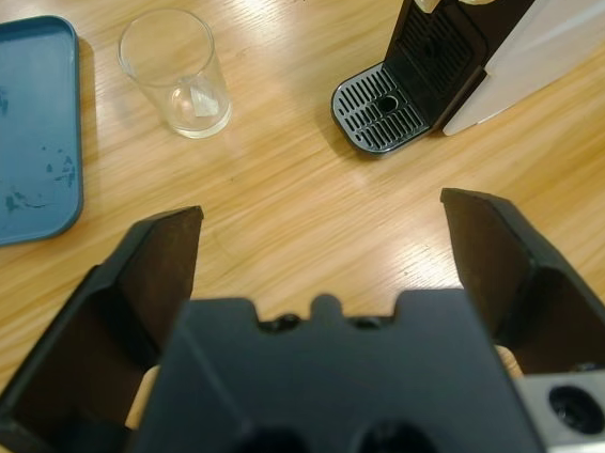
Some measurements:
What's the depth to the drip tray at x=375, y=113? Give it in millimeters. 303 mm or so.
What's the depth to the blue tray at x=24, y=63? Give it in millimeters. 316 mm or so.
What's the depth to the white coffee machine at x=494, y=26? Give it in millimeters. 193 mm or so.
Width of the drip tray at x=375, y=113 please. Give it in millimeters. 72 mm or so.
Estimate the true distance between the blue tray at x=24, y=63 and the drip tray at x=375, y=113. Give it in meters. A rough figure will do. My estimate is 0.36 m.
